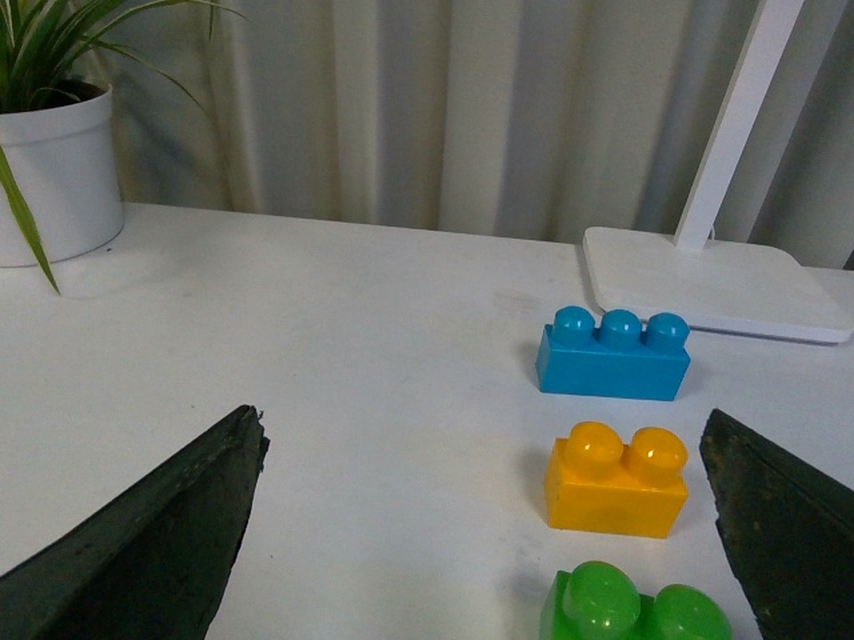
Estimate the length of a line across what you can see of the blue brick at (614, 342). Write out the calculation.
Physical size ~ 6.3 cm
Endpoints: (610, 396), (617, 310)
Size in pixels = sqrt((617 - 610)**2 + (396 - 310)**2) = 86 px
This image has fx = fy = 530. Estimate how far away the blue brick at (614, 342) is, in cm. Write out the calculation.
Depth = focal length * physical size / size in pixels = 530 * 6.3 / 86 = 38.8 cm
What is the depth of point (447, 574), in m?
0.264
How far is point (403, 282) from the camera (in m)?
0.504
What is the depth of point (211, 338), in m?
0.417
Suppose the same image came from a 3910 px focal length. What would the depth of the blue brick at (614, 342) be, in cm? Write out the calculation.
Depth = focal length * physical size / size in pixels = 3910 * 6.3 / 86 = 286.4 cm
